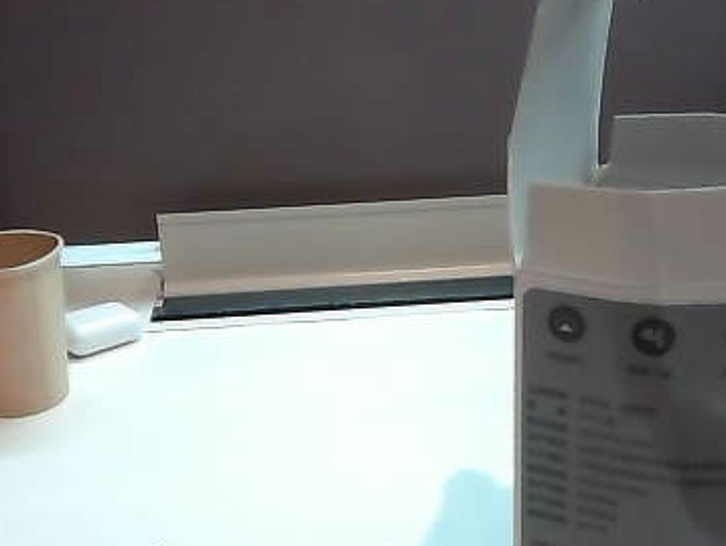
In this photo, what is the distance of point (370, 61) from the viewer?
741 mm

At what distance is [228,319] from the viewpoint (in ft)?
2.19

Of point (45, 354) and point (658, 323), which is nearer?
point (658, 323)

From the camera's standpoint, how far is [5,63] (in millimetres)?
716

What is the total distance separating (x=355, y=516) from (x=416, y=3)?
44.4cm

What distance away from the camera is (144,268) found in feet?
2.54

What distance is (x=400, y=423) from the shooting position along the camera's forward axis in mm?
512

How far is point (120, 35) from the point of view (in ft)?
2.35

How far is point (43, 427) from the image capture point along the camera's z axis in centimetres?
51.9

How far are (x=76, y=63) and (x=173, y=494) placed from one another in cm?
40.3

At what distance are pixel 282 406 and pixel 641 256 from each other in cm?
33.1

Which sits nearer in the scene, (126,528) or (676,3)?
(126,528)

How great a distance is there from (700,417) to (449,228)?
513mm

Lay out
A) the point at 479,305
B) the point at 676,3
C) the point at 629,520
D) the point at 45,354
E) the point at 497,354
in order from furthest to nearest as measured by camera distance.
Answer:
the point at 676,3
the point at 479,305
the point at 497,354
the point at 45,354
the point at 629,520

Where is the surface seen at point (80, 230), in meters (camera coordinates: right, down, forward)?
(-0.236, -0.035, 0.768)

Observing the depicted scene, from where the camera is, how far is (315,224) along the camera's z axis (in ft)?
2.45

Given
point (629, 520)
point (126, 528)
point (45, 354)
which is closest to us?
point (629, 520)

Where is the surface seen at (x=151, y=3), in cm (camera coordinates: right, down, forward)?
(-16.1, -20.4, 71.0)

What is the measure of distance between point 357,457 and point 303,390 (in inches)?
3.47

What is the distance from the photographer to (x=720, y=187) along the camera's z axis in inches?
8.97

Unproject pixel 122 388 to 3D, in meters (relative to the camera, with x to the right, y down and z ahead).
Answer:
(-0.148, 0.071, 0.562)

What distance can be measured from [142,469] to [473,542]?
178 millimetres

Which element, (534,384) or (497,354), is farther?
(497,354)
